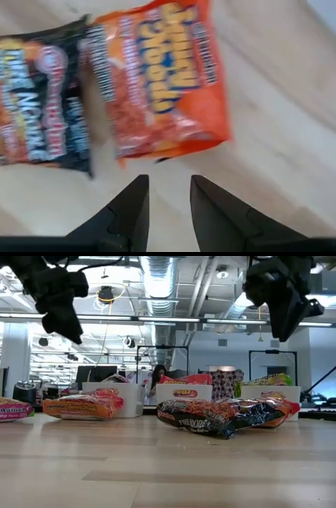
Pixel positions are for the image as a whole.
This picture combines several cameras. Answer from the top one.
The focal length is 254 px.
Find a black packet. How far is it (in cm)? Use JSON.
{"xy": [34, 99], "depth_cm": 22.6}
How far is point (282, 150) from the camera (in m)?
0.243
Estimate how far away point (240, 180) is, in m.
0.254
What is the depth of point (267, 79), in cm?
23.3
